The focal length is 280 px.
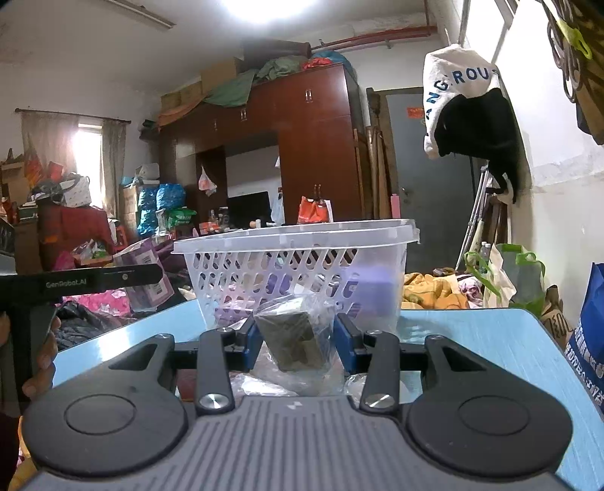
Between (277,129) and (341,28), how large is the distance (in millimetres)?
1600

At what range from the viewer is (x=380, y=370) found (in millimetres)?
71

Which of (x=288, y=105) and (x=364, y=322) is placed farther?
(x=288, y=105)

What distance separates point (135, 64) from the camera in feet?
9.115

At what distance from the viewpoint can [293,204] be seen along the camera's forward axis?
2.775 meters

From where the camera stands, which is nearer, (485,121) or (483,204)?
(485,121)

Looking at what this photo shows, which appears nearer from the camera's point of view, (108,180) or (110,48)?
(110,48)

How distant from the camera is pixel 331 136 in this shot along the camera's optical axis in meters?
2.490

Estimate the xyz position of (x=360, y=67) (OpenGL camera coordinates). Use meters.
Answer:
(0.718, 2.152, -2.727)

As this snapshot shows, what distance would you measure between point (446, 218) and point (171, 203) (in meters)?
3.080

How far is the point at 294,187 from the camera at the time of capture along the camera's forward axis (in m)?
2.739

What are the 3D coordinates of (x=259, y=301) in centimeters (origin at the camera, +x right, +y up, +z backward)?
(-4.2, -5.3, -29.8)

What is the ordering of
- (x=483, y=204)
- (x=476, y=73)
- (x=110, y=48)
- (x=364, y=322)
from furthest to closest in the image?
(x=110, y=48), (x=483, y=204), (x=476, y=73), (x=364, y=322)

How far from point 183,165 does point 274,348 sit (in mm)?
3738

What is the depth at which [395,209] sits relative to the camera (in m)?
2.714

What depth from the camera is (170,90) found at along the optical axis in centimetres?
362.3

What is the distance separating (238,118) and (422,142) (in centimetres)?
199.3

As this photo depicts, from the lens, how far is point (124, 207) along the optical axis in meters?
3.375

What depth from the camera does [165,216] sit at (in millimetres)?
3124

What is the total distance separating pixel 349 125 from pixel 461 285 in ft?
6.279

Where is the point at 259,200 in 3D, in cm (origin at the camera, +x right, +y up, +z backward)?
(-46.0, 59.7, -325.1)

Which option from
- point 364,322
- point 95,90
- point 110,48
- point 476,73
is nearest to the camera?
point 364,322

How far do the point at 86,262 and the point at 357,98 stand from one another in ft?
11.030
